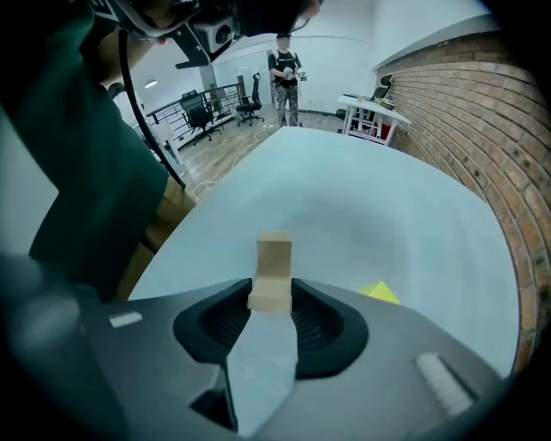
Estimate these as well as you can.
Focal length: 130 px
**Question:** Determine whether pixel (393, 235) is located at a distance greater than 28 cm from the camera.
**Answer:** No

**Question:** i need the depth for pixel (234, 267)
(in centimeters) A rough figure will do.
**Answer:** 12 cm

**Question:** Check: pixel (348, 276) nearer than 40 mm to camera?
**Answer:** No

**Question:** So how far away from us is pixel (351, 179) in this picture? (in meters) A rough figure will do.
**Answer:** 0.18 m

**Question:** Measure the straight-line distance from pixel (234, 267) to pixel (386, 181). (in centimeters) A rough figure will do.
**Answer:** 26 cm

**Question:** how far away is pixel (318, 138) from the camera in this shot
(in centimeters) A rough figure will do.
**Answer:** 28 cm

